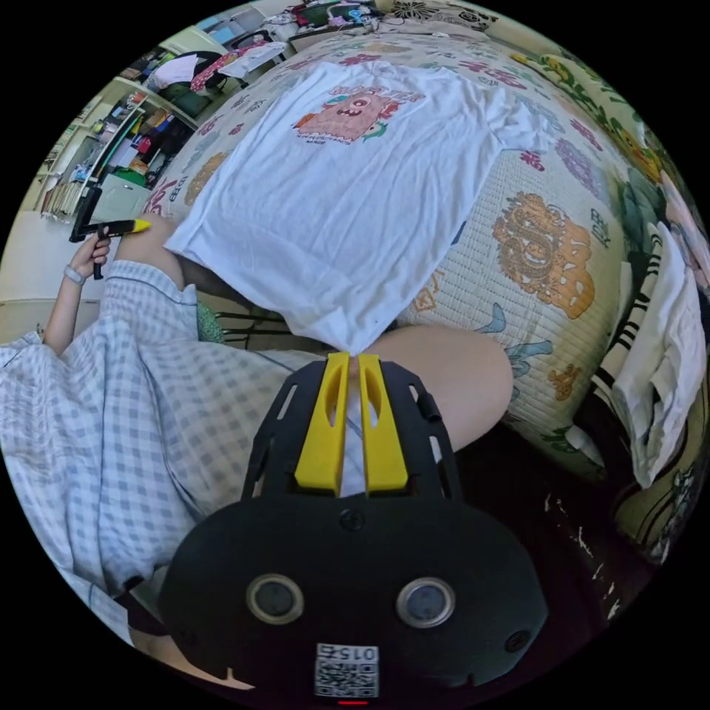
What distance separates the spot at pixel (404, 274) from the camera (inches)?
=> Roughly 9 in.
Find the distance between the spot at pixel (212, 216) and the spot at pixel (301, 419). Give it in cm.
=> Close to 47 cm.
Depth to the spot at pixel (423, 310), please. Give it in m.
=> Roughly 0.25 m from the viewpoint.
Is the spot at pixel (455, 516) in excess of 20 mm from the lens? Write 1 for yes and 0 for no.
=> 1
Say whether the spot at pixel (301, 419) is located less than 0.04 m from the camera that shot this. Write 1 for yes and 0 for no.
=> 0
